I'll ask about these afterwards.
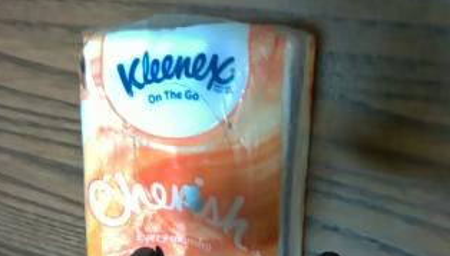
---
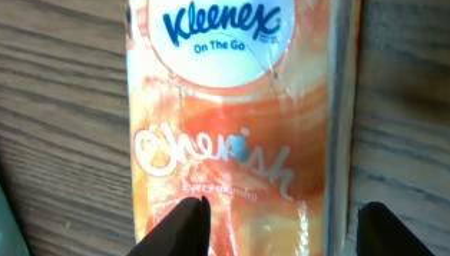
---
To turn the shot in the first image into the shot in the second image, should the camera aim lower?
Yes.
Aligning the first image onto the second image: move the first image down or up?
Up.
